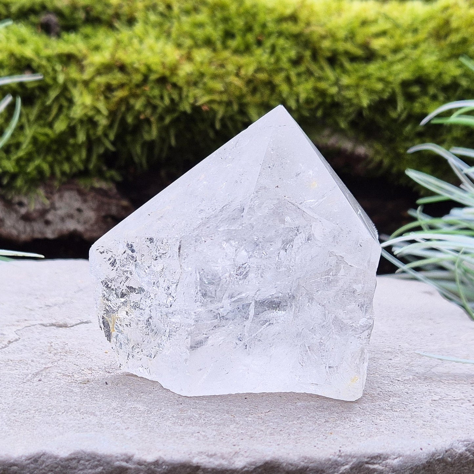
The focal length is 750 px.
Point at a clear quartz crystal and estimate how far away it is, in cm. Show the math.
Position in the image: (244, 274)
Opposite edges: (106, 333), (369, 221)
Size in pixels = sqrt((369 - 106)^2 + (333 - 221)^2) = 286 px
Physical size ≈ 6.1 cm
Depth = focal length * physical size / size in pixels = 750 * 6.1 / 286 = 16.0 cm
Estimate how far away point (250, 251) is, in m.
0.158
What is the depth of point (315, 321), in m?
0.159
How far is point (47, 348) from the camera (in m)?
0.180
